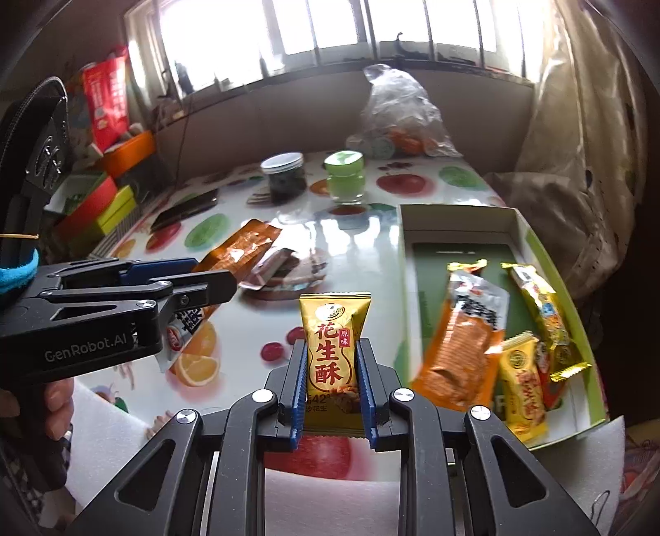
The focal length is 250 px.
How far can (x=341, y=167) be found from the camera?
1.049 ft

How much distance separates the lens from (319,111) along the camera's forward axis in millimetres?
526

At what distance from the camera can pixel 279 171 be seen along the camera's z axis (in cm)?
36.8

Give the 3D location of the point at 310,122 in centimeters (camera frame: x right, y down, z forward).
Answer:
(-4.5, -39.6, 54.5)

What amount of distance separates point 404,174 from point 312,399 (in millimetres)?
414

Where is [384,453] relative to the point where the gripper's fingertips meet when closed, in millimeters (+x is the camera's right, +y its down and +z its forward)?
(35, 75, 5)

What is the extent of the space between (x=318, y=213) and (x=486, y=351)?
27.5 centimetres

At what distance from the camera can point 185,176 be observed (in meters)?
0.63

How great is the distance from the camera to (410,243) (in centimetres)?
26.4

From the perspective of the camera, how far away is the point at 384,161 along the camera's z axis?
1.527 feet

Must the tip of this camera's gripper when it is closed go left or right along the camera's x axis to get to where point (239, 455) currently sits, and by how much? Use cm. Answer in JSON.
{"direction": "left", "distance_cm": 2.3}

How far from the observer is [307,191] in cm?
40.3

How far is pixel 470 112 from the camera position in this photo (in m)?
0.46

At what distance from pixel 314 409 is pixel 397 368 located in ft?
0.33

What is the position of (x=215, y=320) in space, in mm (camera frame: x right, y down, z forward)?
(-114, 40, 237)

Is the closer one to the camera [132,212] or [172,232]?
[172,232]

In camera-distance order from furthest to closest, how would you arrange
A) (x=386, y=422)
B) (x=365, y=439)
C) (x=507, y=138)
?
(x=507, y=138), (x=365, y=439), (x=386, y=422)

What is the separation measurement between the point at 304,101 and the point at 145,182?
0.53m

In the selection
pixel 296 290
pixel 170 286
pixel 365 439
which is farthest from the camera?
pixel 296 290

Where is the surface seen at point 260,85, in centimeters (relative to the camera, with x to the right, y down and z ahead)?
(-17.4, -50.0, 49.1)

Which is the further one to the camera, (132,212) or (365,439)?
(132,212)

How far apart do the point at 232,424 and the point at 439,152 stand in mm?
504

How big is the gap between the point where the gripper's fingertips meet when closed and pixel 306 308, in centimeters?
2.5

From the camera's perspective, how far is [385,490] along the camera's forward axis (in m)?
0.11

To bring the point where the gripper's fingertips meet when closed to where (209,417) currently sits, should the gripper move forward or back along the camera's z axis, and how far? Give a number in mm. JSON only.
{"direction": "back", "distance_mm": 61}

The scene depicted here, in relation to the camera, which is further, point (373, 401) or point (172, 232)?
point (172, 232)

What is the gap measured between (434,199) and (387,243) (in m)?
0.13
